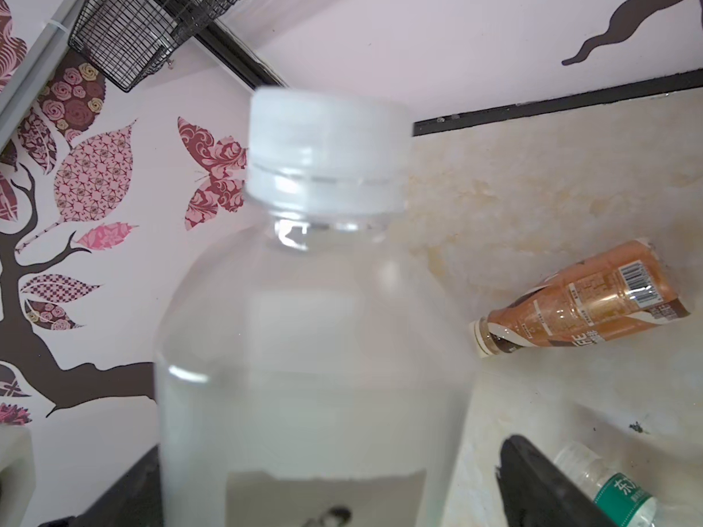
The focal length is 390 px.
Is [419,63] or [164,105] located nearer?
[419,63]

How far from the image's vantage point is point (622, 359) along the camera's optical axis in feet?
1.029

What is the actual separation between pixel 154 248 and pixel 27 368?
0.740 feet

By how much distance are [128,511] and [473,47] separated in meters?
0.533

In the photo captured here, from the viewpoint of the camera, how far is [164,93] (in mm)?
598

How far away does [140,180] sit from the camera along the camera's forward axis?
595mm

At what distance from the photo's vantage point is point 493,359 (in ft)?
1.251

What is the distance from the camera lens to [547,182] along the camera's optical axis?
42.0 cm

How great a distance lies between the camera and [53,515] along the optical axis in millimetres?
580

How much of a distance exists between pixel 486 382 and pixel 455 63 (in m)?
0.378

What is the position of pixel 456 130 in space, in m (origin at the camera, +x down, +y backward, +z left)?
(-0.180, -0.547, -0.149)

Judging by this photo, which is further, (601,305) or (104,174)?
(104,174)

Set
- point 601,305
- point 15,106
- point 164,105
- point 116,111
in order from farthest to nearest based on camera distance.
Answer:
point 164,105 > point 116,111 > point 15,106 > point 601,305

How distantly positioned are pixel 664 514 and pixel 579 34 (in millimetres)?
407

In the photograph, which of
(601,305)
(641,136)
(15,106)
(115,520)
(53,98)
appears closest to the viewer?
(115,520)

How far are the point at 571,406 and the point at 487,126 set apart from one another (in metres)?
0.336

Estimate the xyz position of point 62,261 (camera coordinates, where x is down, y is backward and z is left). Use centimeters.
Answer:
(-0.4, -54.3, 41.8)

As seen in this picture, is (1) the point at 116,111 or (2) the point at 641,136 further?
(1) the point at 116,111

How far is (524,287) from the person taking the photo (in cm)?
38.9

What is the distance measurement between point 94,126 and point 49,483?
497mm

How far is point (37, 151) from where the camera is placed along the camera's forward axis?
0.506 metres

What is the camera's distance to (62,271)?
1.788 feet

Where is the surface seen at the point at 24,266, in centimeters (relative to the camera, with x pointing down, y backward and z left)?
(0.4, -51.6, 45.1)
